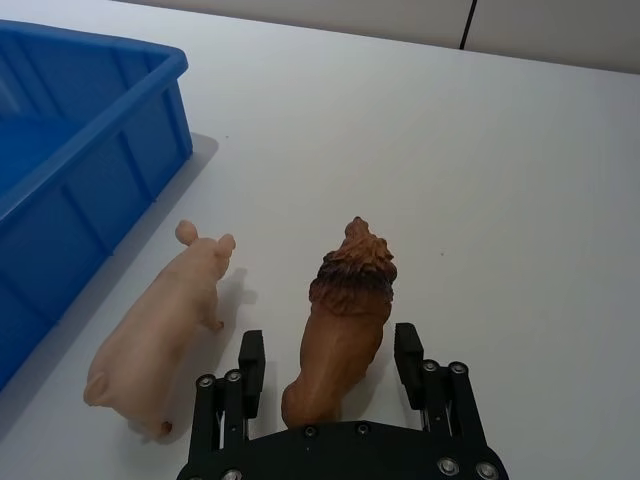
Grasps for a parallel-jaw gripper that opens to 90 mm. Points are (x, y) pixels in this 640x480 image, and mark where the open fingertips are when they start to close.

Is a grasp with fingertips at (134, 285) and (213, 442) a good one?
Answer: Yes

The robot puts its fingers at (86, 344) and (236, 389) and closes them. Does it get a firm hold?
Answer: Yes

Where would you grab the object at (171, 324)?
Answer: [[123, 307], [251, 335]]

